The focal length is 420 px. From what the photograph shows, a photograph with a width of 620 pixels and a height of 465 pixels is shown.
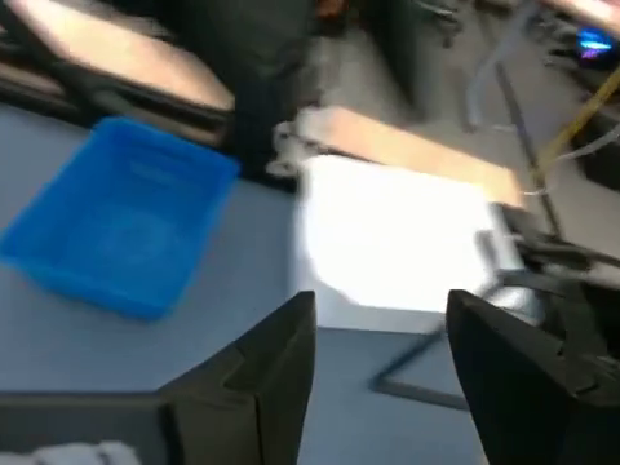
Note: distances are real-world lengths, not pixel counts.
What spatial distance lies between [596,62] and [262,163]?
12.714ft

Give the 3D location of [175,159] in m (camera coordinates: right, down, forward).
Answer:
(-0.123, -0.067, 0.395)

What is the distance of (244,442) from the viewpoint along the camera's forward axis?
0.054 meters

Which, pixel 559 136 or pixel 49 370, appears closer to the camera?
pixel 49 370

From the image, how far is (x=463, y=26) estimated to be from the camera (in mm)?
3427

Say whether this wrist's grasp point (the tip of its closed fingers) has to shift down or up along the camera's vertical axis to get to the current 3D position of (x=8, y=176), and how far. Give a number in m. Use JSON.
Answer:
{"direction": "up", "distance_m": 0.066}

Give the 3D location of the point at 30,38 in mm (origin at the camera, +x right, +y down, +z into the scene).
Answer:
(-223, -156, 351)

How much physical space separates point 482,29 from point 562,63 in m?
0.746

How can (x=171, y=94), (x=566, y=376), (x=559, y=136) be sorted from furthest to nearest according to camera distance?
(x=559, y=136), (x=171, y=94), (x=566, y=376)

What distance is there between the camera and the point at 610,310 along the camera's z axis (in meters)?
0.203

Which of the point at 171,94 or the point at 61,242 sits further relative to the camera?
the point at 171,94

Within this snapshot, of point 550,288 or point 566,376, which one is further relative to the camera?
point 550,288

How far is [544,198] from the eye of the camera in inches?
88.48

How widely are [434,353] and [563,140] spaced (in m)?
2.931

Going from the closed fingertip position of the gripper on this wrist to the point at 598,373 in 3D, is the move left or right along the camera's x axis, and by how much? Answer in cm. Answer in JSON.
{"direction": "right", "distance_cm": 2.5}

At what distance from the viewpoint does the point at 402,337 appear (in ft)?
1.279

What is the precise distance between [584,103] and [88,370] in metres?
3.952

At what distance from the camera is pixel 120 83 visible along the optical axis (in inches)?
17.88

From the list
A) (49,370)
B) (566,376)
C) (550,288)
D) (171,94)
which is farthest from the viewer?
(171,94)

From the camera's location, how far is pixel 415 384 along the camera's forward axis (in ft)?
1.198

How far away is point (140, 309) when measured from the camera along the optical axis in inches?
11.93

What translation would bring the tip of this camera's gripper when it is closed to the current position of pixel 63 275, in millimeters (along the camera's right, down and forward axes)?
(-174, 9, 169)

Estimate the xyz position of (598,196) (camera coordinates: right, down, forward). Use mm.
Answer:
(1789, -221, 2448)

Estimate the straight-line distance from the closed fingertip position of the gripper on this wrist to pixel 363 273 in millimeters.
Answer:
228

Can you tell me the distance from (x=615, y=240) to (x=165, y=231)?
2.599 meters

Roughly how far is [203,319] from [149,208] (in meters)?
0.119

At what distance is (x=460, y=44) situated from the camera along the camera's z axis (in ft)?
10.513
